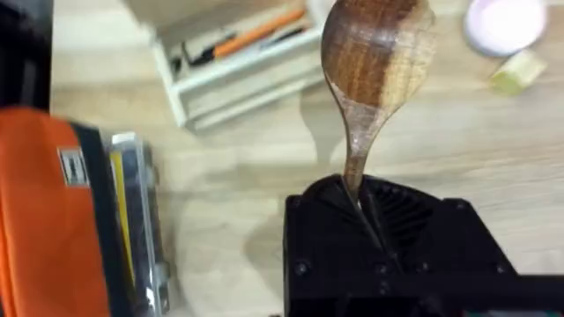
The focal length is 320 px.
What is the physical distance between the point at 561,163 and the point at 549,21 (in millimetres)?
168

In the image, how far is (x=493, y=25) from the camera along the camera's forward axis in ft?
1.217

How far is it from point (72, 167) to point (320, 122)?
0.834 feet

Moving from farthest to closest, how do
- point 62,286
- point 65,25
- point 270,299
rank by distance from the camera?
point 65,25
point 270,299
point 62,286

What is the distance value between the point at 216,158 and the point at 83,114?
0.176m

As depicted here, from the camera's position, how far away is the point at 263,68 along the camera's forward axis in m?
0.370

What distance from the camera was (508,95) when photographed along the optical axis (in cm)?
36.6

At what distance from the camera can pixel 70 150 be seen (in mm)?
294

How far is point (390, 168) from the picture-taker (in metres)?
0.361

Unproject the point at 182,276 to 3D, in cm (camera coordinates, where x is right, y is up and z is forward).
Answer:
(-10.7, -12.7, 35.5)

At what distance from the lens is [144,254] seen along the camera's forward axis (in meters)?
0.327

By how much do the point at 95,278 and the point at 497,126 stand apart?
17.23 inches

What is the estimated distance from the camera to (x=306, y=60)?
378mm

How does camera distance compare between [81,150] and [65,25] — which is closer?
[81,150]

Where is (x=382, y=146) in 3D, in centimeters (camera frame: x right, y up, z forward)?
(11.7, 1.7, 36.5)

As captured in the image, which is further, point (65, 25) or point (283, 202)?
point (65, 25)

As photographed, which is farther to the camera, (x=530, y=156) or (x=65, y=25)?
(x=65, y=25)

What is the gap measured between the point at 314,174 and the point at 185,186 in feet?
0.488

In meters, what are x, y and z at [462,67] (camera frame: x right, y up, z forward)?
(0.213, 0.110, 0.374)

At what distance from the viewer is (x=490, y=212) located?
1.140 feet

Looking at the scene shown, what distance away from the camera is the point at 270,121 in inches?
14.86

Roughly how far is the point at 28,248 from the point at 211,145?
0.194m

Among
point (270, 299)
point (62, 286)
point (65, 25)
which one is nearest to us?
point (62, 286)
